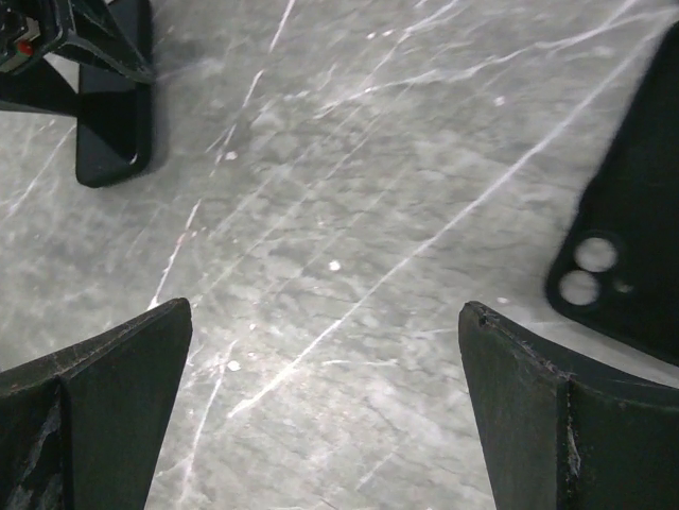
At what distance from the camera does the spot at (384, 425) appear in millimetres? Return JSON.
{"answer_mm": 256}
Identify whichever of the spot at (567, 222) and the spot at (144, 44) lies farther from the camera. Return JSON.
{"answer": "spot at (144, 44)"}
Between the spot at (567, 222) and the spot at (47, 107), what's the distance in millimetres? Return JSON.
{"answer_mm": 367}
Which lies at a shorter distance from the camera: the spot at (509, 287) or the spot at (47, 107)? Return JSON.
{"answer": "spot at (509, 287)"}
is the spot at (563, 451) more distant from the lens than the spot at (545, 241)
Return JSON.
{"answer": false}
